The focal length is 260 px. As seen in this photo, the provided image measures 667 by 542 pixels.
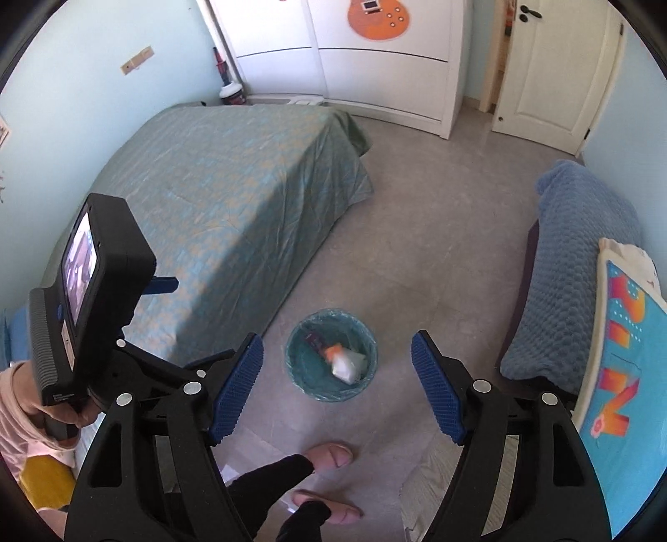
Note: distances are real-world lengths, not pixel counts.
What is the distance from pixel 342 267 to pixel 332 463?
74.2cm

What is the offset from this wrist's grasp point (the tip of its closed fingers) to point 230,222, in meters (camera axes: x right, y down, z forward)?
(-0.282, -0.170, 0.497)

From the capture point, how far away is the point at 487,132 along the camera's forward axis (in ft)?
4.186

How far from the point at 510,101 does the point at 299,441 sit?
207.3 cm

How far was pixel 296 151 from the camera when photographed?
2.341ft

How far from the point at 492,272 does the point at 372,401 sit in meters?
0.693

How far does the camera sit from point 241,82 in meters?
1.573

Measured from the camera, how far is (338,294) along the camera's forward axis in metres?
0.979

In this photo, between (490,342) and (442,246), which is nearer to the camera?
(490,342)

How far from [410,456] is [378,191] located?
112.2 cm

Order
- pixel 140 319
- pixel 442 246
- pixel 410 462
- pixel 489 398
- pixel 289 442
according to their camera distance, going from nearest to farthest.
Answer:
pixel 489 398 < pixel 140 319 < pixel 410 462 < pixel 289 442 < pixel 442 246

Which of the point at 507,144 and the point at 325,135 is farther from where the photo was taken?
the point at 507,144

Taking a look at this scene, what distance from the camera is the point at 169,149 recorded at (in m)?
0.887

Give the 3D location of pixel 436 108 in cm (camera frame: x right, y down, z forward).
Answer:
(56.0, -92.8, 115.2)

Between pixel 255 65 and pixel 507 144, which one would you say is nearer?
pixel 507 144

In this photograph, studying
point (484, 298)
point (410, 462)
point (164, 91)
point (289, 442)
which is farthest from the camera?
point (164, 91)

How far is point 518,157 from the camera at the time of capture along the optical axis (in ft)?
3.809

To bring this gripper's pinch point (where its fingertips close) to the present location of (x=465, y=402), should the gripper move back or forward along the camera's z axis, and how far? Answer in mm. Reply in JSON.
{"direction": "back", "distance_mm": 63}

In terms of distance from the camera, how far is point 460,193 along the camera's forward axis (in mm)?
1100

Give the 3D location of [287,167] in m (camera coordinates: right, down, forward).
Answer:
(-0.145, -0.307, 0.699)

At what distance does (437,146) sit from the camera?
125.5 centimetres

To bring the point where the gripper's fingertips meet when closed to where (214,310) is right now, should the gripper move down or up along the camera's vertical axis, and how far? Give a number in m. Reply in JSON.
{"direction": "down", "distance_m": 0.066}

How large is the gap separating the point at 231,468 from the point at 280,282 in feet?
2.635

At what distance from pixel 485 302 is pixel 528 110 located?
51.83 inches

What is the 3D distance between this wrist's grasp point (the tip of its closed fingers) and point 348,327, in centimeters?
62.8

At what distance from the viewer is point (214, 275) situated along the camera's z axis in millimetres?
601

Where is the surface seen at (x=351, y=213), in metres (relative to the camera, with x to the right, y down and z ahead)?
(0.065, -0.265, 1.124)
